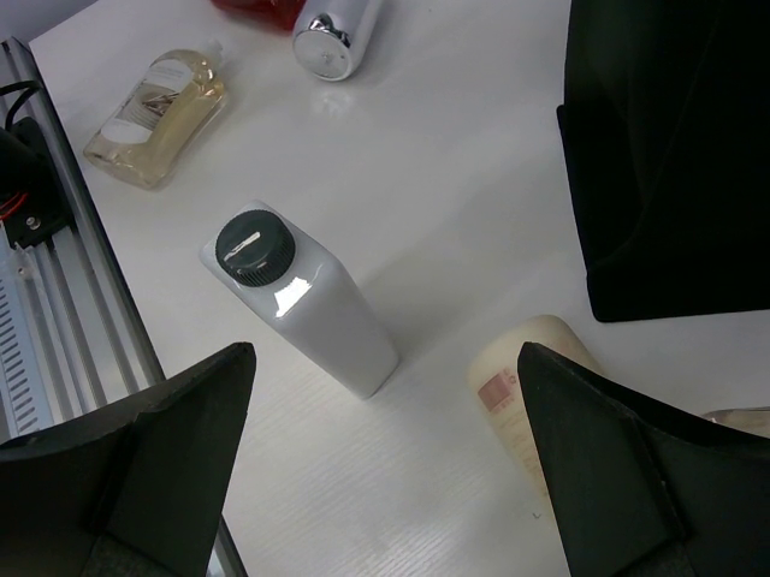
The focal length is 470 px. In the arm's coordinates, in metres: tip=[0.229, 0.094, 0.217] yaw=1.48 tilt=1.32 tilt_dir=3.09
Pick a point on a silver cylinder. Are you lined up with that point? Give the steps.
Silver cylinder: pixel (338, 29)
Where the gripper would land, going straight down: (439, 446)
Error right in the image ~ -0.073 m
Error up in the image ~ 0.385 m
Image right, in the arm's axes = (cos(yaw), sin(yaw)) = (cos(1.48), sin(1.48)) = (0.091, 0.996)
Image up, in the arm's axes = (-sin(yaw), cos(yaw)) = (-0.996, 0.091)
Move = error right * image right + error up * image up = -0.073 * (0.091, 0.996) + 0.385 * (-0.996, 0.091) = (-0.390, -0.038) m
Target = tip + move = (0.229, 0.094) + (-0.390, -0.038) = (-0.161, 0.056) m
Distance to move = sqrt((-0.390)**2 + (-0.038)**2) = 0.392 m
Lined up (within 0.02 m)? 0.392 >= 0.02, so no
